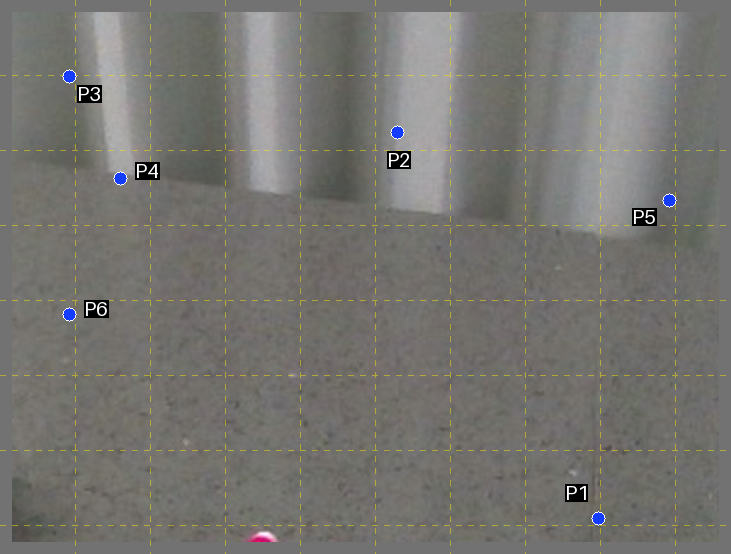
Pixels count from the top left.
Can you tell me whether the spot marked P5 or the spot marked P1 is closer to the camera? the spot marked P1
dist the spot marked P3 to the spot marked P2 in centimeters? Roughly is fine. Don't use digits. twenty-six centimetres
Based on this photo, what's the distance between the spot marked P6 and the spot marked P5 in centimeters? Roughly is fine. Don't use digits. thirty-nine centimetres
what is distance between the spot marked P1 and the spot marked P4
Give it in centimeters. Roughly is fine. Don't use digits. forty-four centimetres
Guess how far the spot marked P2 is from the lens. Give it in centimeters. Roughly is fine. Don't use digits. sixty-seven centimetres
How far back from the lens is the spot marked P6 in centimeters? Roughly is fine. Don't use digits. fifty-five centimetres
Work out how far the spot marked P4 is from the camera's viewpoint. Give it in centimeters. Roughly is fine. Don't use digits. seventy-one centimetres
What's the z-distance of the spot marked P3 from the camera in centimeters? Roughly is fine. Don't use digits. seventy-two centimetres
